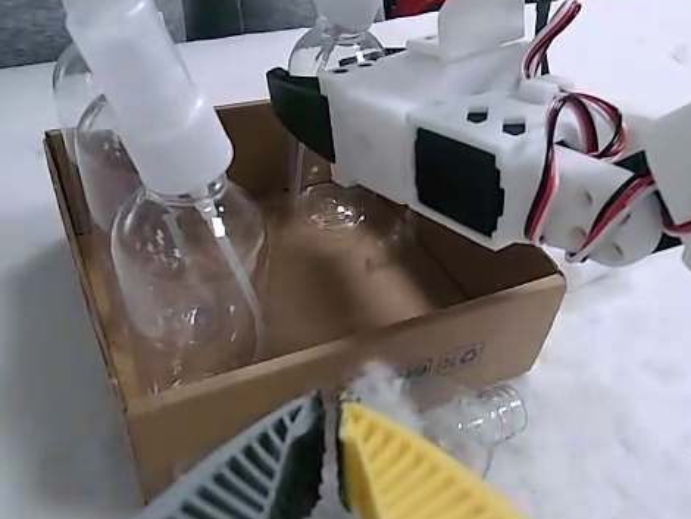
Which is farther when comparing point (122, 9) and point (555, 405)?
point (555, 405)

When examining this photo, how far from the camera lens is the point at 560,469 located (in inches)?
9.00

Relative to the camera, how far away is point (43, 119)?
383 millimetres

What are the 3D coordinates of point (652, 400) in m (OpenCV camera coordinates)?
(0.119, 0.055, 0.252)

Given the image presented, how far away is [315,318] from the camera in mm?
274

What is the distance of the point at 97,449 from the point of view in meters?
0.228

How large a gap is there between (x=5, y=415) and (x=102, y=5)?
16.2cm

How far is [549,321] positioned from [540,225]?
0.069 meters

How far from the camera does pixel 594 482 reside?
0.225 meters

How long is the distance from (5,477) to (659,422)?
0.755 ft

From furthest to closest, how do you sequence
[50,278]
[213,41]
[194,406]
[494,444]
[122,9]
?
[213,41] → [50,278] → [494,444] → [194,406] → [122,9]

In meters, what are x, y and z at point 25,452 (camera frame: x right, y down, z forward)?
(-0.107, 0.065, 0.228)

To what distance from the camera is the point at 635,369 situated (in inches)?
10.38

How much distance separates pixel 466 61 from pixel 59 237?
0.658 ft

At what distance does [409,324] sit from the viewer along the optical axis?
0.212 metres

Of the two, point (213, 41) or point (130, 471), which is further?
point (213, 41)

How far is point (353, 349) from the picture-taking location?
0.681 ft

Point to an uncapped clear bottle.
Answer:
[478,425]
